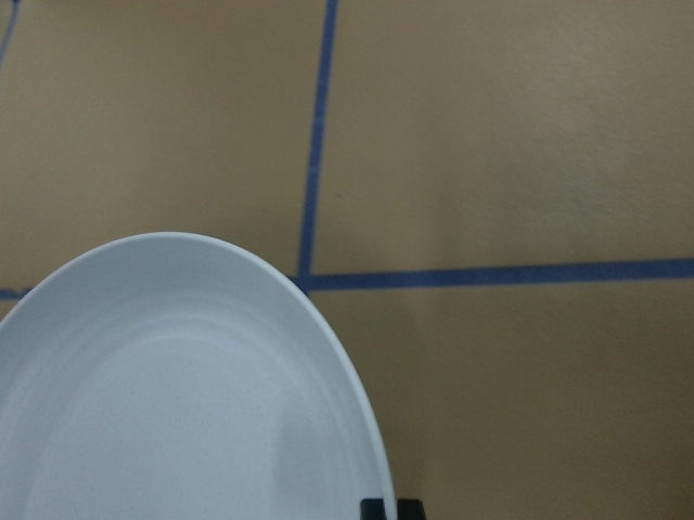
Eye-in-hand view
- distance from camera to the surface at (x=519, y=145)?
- 29.4 cm
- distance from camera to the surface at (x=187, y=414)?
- 21.1 cm
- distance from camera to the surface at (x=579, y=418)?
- 24.0 cm
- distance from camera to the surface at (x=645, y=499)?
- 21.9 cm
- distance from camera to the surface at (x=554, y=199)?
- 27.7 cm
